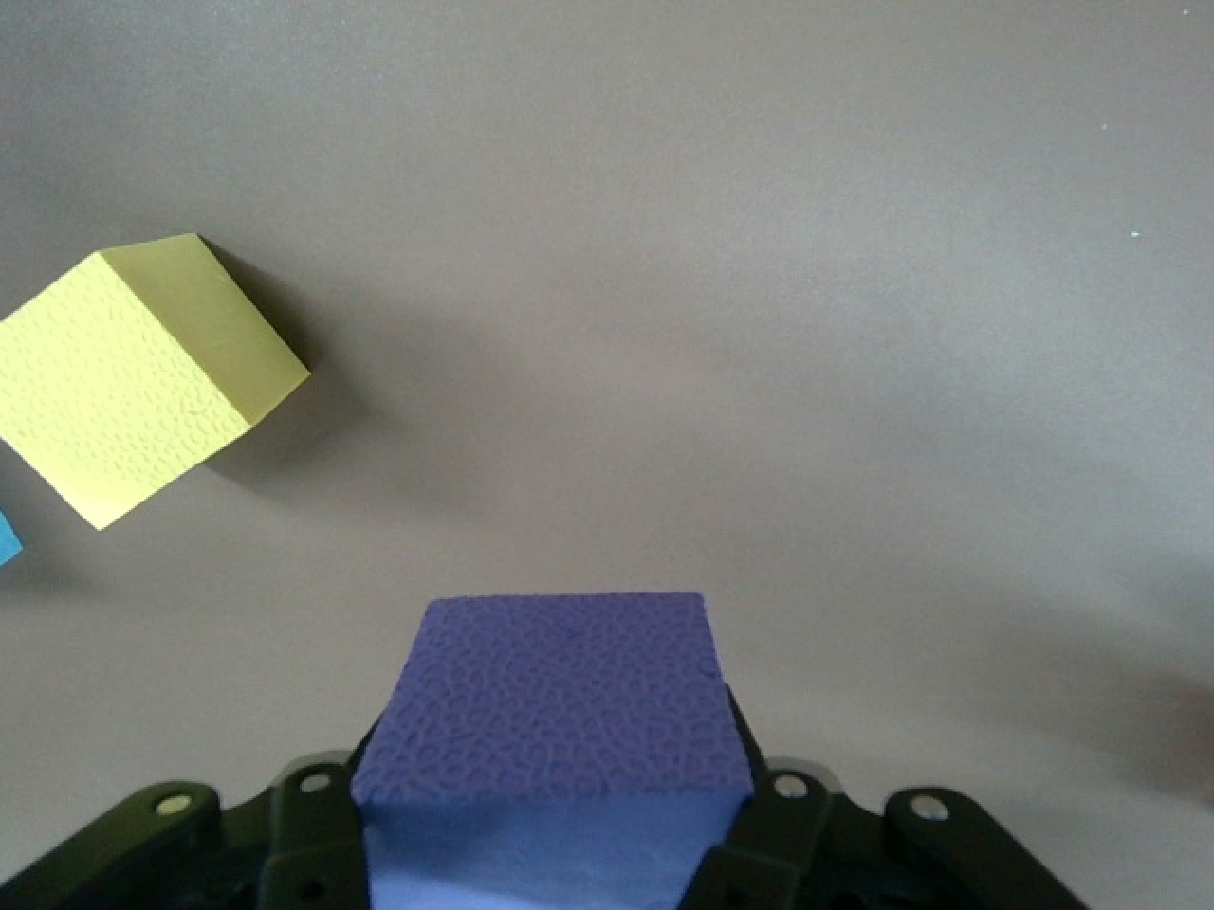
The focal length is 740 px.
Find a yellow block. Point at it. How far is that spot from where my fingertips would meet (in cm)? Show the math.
Where the fingertips would meet: pixel (566, 740), depth: about 16.4 cm
Yellow block: pixel (141, 361), depth: about 20.3 cm
Ahead = object depth - fingertip depth = 20.3 - 16.4 = 3.9 cm
Right of the fingertips: about -12.1 cm
Down from the fingertips: about -9.1 cm
Straight-line distance = sqrt(ahead^2 + right^2 + down^2) = sqrt(3.9^2 + (-12.1)^2 + (-9.1)^2) = 15.6 cm
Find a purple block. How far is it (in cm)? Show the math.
Pixel: (554, 763)
Opposite edges: (367, 751), (744, 751)
Size in pixels = 744 - 367 = 377 px
Actual size: about 5.8 cm
Depth = focal length * actual size / size in pixels = 740 * 5.8 / 377 = 11.4 cm
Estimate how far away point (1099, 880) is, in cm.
41.9
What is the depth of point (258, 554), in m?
0.297
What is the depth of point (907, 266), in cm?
27.5
